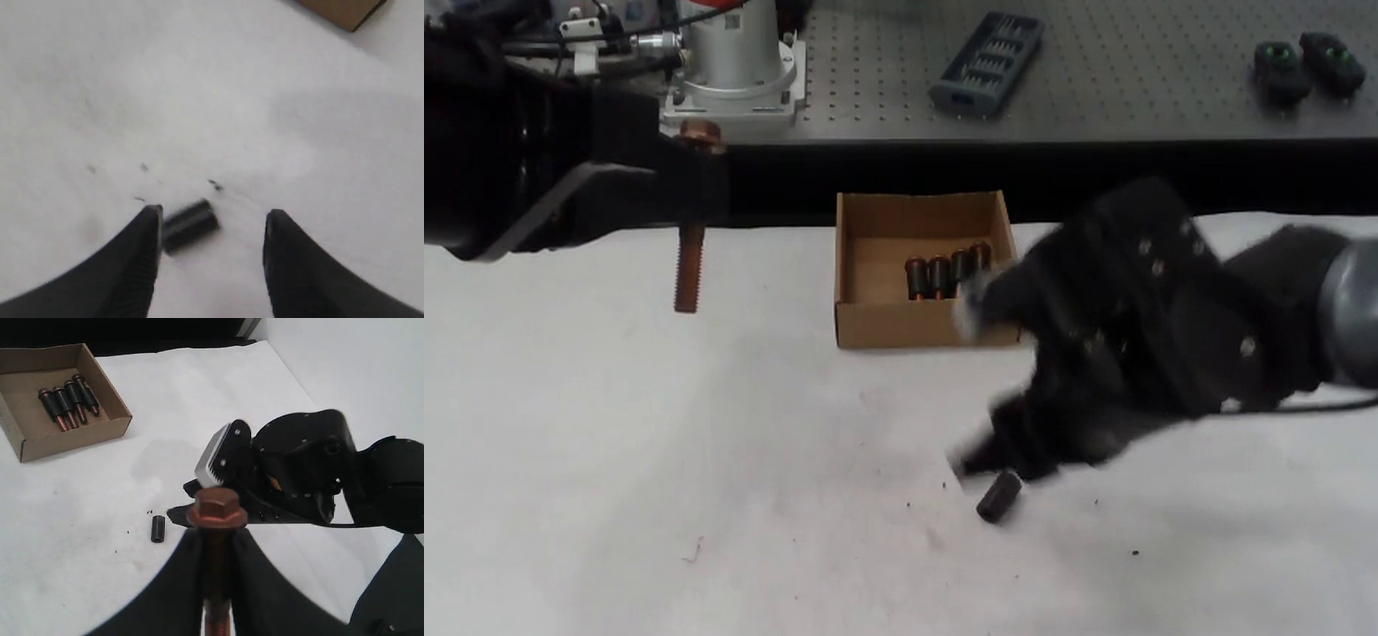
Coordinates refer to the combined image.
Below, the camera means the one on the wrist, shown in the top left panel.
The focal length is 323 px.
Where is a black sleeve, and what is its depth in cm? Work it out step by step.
Pixel: (190, 225)
Edge pixels: (179, 211), (194, 242)
Span in the image = sqrt((194 - 179)^2 + (242 - 211)^2) = 34 px
Actual span ≈ 2.0 cm
Depth = focal length * actual span / span in the image = 323 * 2.0 / 34 = 19.0 cm
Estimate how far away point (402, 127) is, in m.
0.200
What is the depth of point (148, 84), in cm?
19.8
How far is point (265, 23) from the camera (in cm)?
20.7
